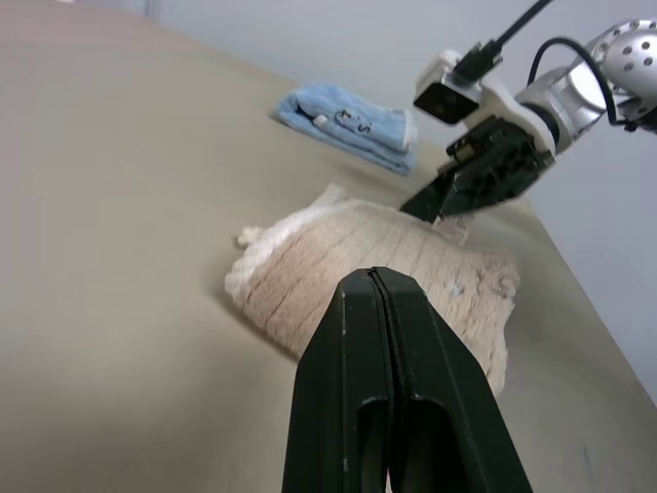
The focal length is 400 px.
The light blue cloth — how long is it, in m? Number only.
0.149
If I'm looking through this camera, how far away is the light blue cloth, in m? Number only.
0.425
